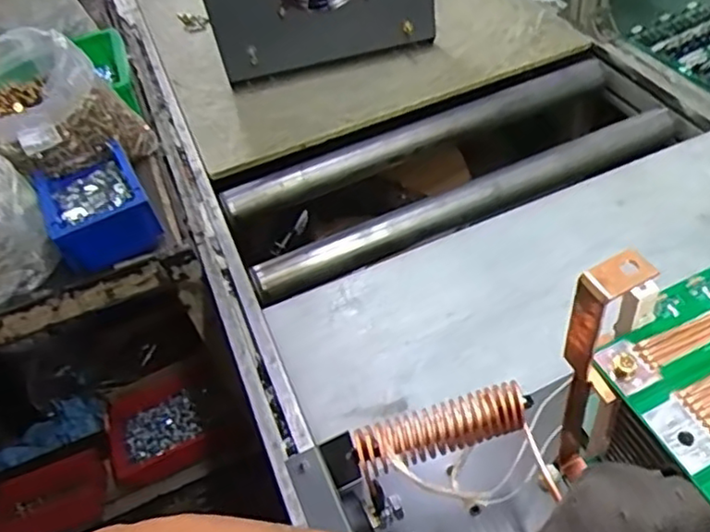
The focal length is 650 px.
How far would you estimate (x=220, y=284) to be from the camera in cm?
71.0

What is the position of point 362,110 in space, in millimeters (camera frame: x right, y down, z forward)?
(12, -217, 891)

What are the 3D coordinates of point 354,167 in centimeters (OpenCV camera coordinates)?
(0.1, -13.2, 85.9)

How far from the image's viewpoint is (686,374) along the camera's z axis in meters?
0.289

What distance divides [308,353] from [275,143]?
0.346 metres

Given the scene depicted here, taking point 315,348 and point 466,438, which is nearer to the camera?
point 466,438

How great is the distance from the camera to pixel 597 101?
966 millimetres

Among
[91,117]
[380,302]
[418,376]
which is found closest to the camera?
[418,376]

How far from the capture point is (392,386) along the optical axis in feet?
1.975

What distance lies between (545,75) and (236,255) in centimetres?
53.6

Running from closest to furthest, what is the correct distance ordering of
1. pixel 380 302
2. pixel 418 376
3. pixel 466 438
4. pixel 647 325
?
pixel 647 325 < pixel 466 438 < pixel 418 376 < pixel 380 302

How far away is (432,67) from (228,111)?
305 mm

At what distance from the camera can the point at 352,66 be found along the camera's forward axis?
96.3cm

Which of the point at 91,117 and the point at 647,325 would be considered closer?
the point at 647,325

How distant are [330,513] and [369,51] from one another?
2.340ft

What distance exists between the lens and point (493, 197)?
79.1 cm

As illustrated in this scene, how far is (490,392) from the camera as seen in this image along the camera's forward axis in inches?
16.90

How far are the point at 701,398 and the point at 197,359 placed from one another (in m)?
0.870

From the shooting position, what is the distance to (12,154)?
725mm

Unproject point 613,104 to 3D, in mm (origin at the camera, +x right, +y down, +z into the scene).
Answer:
(403, -251, 969)

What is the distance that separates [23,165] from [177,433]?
48.2cm

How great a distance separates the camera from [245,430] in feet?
3.274

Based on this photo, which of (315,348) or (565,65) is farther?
(565,65)
